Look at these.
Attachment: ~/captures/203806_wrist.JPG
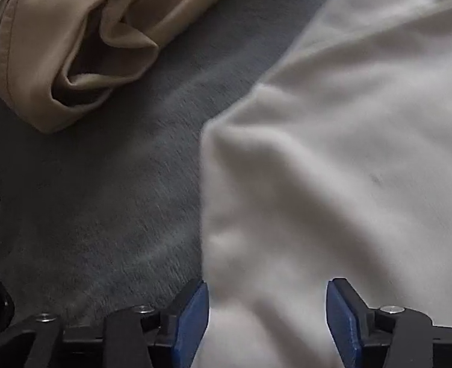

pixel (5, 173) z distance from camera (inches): 15.3
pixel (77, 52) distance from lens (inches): 11.3
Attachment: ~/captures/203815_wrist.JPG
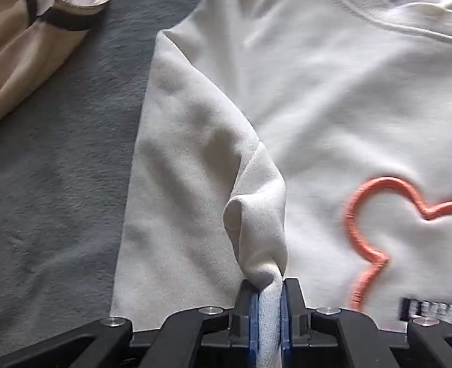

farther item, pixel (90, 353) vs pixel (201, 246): pixel (201, 246)
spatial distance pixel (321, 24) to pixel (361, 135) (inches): 3.1
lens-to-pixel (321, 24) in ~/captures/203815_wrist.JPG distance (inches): 9.5
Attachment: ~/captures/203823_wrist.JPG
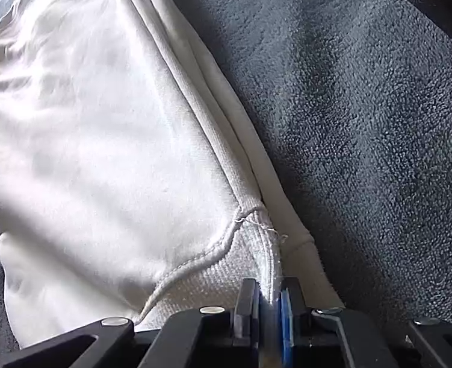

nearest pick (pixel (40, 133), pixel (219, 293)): pixel (219, 293)
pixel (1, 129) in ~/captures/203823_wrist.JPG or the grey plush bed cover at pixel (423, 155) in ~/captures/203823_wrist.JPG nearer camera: grey plush bed cover at pixel (423, 155) in ~/captures/203823_wrist.JPG
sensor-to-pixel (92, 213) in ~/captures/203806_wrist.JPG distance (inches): 11.3
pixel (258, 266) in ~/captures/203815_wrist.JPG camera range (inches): 5.3
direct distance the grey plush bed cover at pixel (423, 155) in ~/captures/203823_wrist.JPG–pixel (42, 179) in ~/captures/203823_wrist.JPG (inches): 10.8
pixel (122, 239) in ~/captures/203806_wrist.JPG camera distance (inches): 10.3
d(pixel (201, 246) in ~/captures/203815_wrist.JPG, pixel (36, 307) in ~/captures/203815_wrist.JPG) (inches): 4.9
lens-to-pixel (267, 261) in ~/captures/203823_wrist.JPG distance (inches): 5.9
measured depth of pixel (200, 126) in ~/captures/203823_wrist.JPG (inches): 8.8
